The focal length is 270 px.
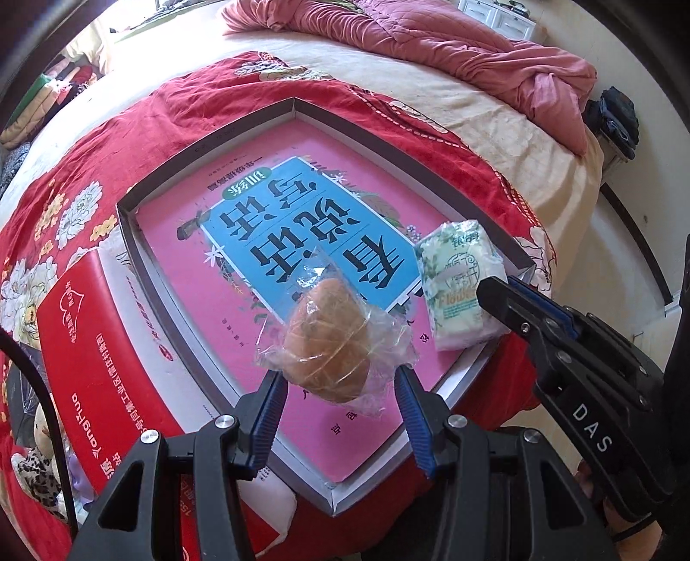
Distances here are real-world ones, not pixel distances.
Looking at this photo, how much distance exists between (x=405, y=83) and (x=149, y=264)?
1.498 ft

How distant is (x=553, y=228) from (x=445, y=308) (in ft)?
0.749

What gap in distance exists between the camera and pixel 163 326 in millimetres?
136

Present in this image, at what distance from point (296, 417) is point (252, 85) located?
0.407 m

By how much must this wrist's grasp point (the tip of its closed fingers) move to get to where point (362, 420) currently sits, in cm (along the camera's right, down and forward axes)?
(1.2, 3.8, 2.1)

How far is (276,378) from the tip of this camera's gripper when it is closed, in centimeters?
3.9

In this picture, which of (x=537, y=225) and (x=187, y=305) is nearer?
(x=187, y=305)

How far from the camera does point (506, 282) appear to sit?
131 millimetres

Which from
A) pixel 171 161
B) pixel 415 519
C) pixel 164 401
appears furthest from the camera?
pixel 171 161

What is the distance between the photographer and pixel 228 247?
189mm

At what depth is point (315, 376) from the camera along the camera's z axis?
99 mm

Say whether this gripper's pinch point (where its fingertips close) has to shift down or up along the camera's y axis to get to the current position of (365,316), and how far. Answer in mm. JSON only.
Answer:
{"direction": "up", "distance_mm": 29}

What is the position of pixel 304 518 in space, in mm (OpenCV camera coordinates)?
(-25, 143, 131)

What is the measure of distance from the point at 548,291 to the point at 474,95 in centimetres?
42.1

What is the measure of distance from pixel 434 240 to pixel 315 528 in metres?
0.211

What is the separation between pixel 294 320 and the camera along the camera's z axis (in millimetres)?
107

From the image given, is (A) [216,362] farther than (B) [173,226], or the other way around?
(B) [173,226]

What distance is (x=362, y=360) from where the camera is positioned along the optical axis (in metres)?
0.102

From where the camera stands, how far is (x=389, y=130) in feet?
0.840

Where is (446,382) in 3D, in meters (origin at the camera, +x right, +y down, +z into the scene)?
(0.067, 0.052, 0.156)

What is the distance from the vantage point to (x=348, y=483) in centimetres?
12.9

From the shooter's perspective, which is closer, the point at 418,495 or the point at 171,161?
the point at 418,495

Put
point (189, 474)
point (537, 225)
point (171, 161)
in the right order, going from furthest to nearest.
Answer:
point (537, 225), point (171, 161), point (189, 474)

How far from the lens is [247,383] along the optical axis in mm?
157

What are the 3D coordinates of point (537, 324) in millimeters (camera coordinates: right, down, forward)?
(89, 10, 96)

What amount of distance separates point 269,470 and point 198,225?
0.192m

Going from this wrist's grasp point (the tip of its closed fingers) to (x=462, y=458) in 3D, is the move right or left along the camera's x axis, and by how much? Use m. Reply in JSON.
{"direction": "right", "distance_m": 0.034}
